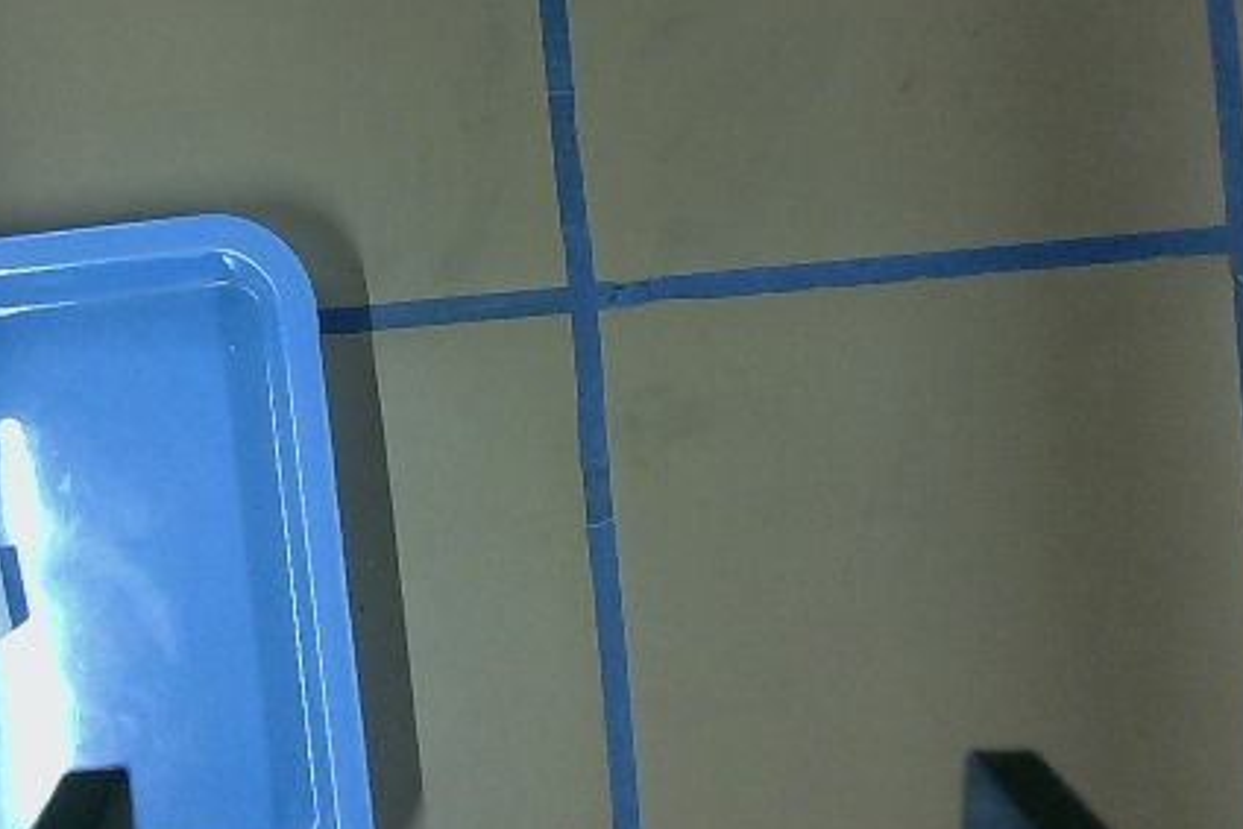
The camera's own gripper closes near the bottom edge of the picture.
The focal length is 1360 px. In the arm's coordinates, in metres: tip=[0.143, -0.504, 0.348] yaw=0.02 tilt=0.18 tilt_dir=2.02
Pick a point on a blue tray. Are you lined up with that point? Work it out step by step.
Blue tray: pixel (86, 408)
Spot straight below the gripper: (550, 503)
Gap right in the picture ≈ -0.176 m
Gap up in the picture ≈ 0.039 m
Picture right, in the arm's axes = (cos(yaw), sin(yaw)) = (cos(0.02), sin(0.02)) = (1.000, 0.020)
Picture up, in the arm's axes = (-sin(yaw), cos(yaw)) = (-0.020, 1.000)
Move = gap right · picture right + gap up · picture up = -0.176 · (1.000, 0.020) + 0.039 · (-0.020, 1.000) = (-0.177, 0.035) m
Target = tip + move = (0.143, -0.504) + (-0.177, 0.035) = (-0.034, -0.469) m
Distance to move = √((-0.177)² + 0.035²) = 0.180 m
Lined up (within 0.02 m)? 0.180 ≥ 0.02, so no
